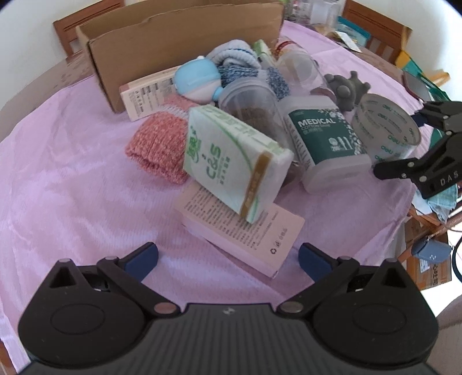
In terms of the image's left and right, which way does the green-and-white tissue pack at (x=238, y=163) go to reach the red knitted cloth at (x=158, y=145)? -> left
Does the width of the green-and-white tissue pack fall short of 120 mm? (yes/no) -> yes
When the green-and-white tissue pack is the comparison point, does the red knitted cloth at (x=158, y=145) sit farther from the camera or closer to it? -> farther
